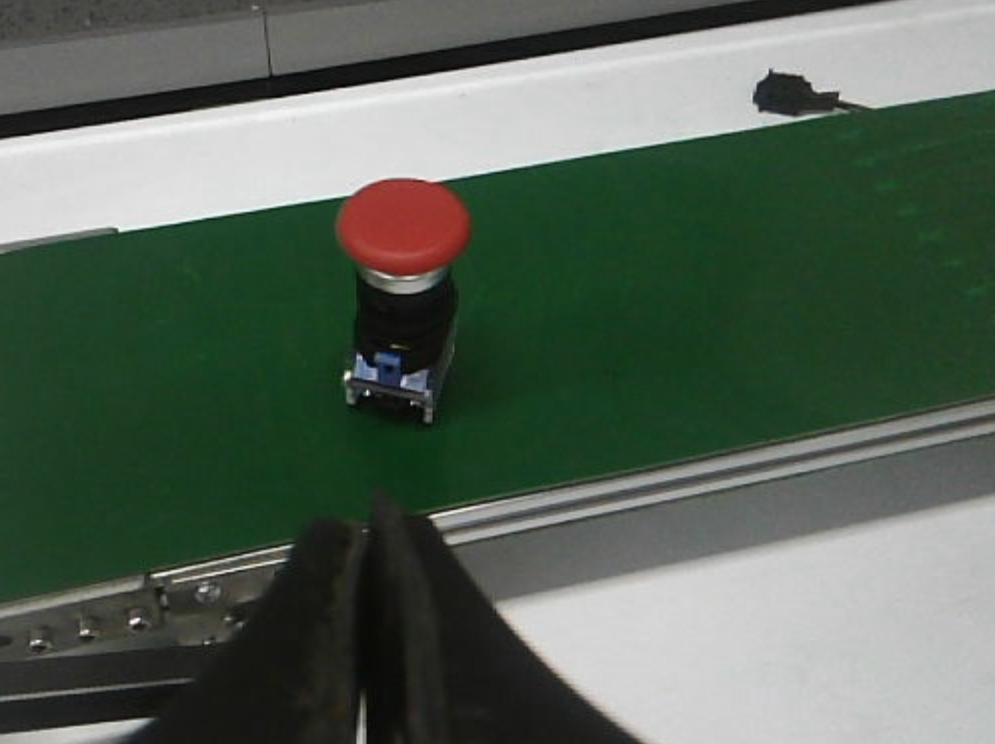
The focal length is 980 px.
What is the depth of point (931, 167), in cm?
39.7
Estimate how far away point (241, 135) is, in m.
0.534
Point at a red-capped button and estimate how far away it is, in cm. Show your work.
Position in the image: (405, 229)
Endpoints: (337, 227), (469, 227)
Size in the image = 469 - 337 = 132 px
Real size ≈ 3.6 cm
Distance from the camera = focal length · real size / size in the image = 980 · 3.6 / 132 = 26.7 cm
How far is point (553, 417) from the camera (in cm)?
32.4
